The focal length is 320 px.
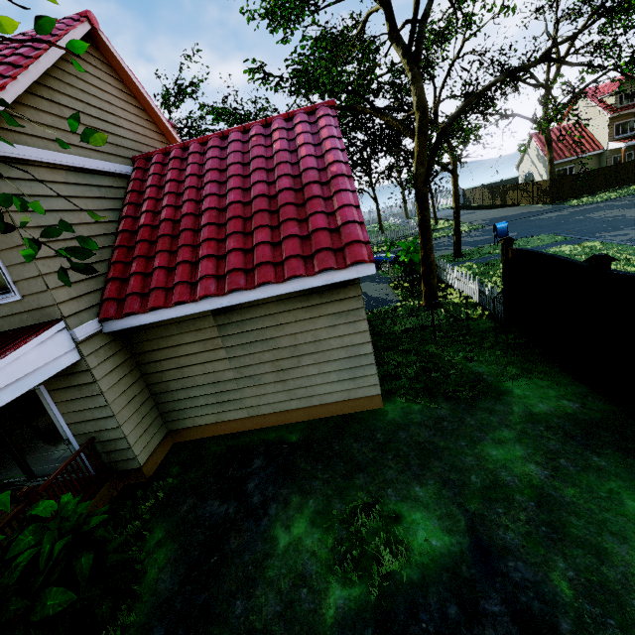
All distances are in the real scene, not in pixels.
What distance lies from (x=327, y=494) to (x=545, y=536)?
2.92 metres

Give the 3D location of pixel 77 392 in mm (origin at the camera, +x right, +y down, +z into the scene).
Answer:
(-4404, 1377, 5836)

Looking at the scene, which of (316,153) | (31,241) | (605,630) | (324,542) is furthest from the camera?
(316,153)

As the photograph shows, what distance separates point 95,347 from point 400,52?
11.0 m

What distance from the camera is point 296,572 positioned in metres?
4.16

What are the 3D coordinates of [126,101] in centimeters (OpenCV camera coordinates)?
(-509, -575, 846)

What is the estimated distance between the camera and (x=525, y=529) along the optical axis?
3.95 m

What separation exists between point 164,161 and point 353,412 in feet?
25.0

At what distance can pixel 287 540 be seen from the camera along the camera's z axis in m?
4.61

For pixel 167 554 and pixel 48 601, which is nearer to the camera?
pixel 48 601

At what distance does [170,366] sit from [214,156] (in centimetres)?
494

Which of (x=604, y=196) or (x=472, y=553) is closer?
(x=472, y=553)

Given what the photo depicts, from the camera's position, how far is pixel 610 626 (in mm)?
2969

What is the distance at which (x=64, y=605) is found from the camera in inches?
132

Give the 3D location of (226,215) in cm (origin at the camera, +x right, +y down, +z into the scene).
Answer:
(-188, -210, 657)

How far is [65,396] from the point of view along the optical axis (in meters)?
5.88

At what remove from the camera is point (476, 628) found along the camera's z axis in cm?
320

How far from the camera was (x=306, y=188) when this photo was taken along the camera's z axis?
640 cm

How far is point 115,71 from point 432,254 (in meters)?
10.3

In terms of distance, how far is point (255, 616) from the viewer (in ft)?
12.5

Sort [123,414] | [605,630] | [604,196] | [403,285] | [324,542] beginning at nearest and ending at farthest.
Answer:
[605,630] < [324,542] < [123,414] < [403,285] < [604,196]

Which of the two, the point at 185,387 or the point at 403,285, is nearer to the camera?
the point at 185,387

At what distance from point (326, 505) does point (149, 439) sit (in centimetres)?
413
